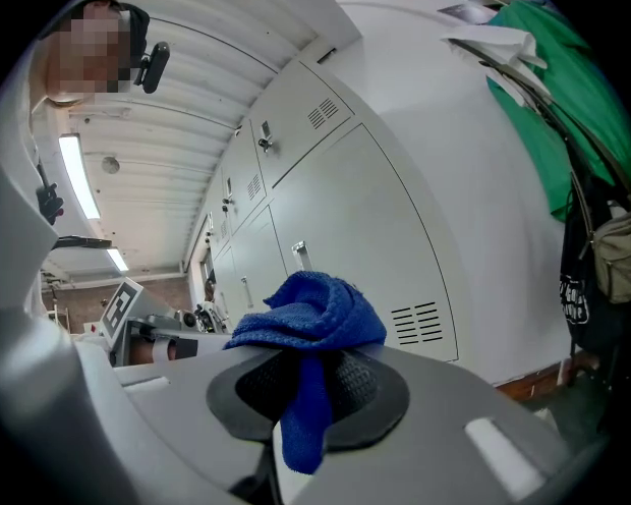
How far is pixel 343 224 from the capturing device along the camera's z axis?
264 mm

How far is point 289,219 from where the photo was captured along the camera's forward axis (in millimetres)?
348

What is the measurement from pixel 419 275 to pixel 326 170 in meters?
0.24

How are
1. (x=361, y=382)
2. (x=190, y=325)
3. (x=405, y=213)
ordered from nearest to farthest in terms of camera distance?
(x=361, y=382), (x=190, y=325), (x=405, y=213)

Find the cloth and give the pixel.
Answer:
(308,310)

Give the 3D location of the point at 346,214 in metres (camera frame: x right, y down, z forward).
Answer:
(0.054, -0.066, 0.260)

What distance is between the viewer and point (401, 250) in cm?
20.7

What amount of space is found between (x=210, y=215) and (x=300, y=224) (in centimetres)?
73.2

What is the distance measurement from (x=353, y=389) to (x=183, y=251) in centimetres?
468.6

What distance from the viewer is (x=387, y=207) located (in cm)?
21.7

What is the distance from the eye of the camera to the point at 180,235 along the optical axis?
2613 mm

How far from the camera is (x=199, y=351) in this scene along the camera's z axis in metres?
0.08

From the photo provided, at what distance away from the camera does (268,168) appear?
397 mm

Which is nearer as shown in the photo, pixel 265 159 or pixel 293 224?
pixel 293 224

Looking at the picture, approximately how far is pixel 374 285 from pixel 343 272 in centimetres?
5.8

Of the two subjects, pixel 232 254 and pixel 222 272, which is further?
pixel 222 272

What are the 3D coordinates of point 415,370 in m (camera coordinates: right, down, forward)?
(0.043, 0.050, 0.049)

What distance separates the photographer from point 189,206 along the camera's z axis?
204.4 centimetres
